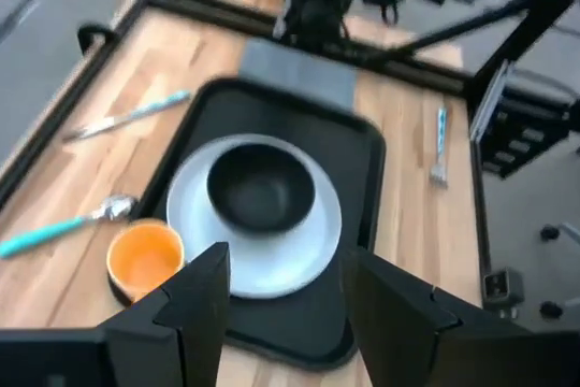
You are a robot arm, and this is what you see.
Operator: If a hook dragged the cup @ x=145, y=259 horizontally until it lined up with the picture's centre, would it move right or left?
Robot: Right
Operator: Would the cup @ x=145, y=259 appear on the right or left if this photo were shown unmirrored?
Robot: Left
